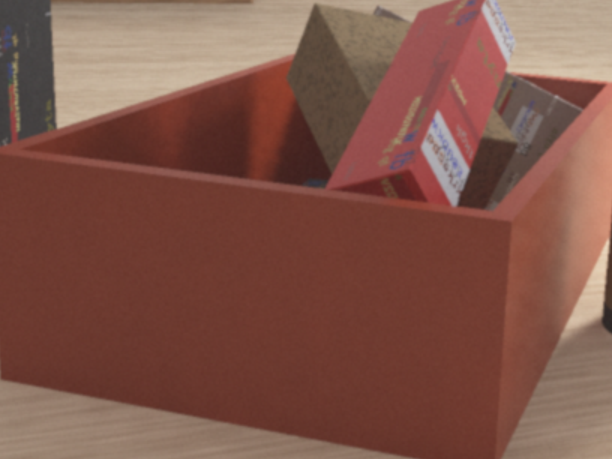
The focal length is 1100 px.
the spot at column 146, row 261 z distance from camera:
53.3 cm
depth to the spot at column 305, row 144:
89.1 cm
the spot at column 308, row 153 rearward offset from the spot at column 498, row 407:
41.3 cm
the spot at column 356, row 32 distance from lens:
65.8 cm
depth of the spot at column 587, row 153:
64.8 cm
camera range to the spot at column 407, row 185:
49.6 cm
